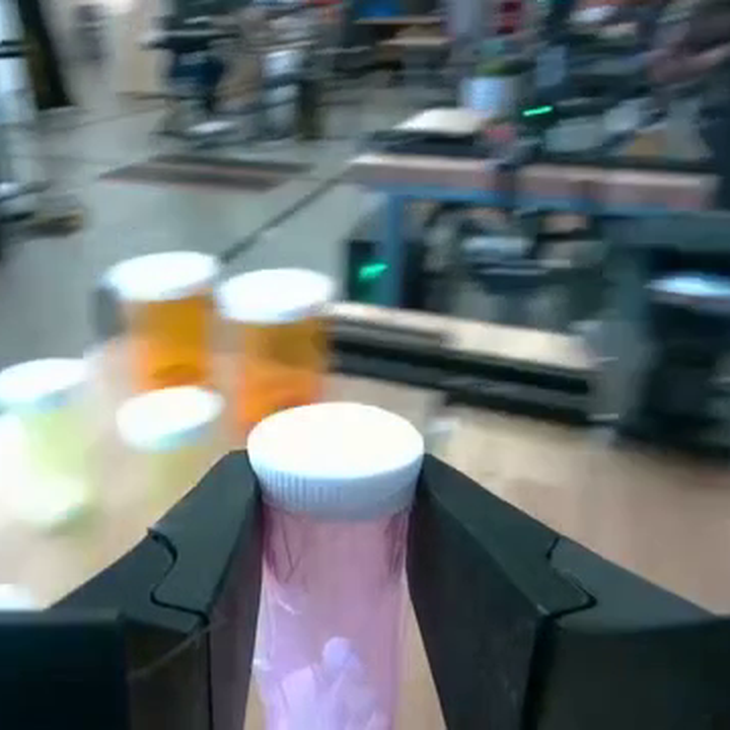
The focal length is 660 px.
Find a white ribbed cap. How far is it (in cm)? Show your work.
Location: (159, 276)
Opposite edges: (108, 283), (217, 270)
Apparent size = sqrt((217 - 108)^2 + (283 - 270)^2) = 110 px
Actual size: about 5.0 cm
Depth = focal length * actual size / apparent size = 660 * 5.0 / 110 = 30.0 cm
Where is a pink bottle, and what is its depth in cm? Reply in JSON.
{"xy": [333, 449], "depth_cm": 9.8}
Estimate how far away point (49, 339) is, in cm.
248.0
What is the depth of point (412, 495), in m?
0.094
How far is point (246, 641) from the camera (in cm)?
7.9
